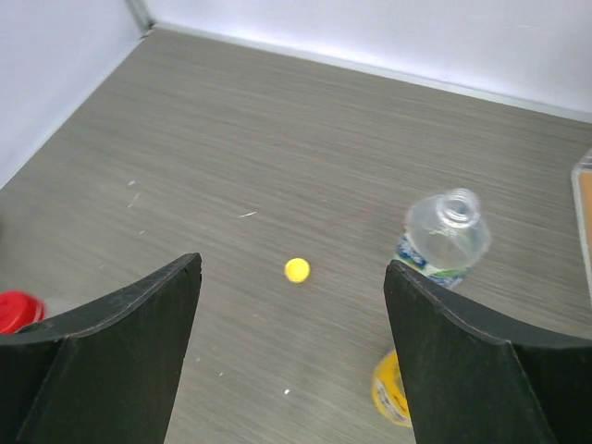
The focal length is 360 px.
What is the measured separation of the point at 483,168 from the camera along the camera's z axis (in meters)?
0.51

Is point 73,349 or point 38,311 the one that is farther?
point 38,311

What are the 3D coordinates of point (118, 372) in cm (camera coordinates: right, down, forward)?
(-4.1, 3.5, 8.3)

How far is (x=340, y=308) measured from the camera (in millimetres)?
442

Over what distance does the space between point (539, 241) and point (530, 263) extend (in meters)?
0.03

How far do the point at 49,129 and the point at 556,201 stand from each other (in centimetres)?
84.3

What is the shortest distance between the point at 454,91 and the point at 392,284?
0.55m

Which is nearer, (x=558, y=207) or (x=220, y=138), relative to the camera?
(x=558, y=207)

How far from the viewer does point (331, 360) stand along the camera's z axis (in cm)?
41.6

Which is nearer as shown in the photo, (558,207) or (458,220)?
(458,220)

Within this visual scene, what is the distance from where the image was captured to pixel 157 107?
652mm

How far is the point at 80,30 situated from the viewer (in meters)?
0.70

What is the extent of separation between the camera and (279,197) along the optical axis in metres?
0.53

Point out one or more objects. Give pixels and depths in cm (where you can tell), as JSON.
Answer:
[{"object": "loose yellow cap", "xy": [297, 270], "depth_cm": 46.3}, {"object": "clear blue-labelled bottle", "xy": [444, 236]}]

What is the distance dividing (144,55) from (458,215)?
0.71m

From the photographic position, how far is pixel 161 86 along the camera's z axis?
0.68 meters

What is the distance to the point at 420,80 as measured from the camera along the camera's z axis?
60.8 cm

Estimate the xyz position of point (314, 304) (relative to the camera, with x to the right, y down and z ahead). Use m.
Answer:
(0.021, 0.103, 0.449)
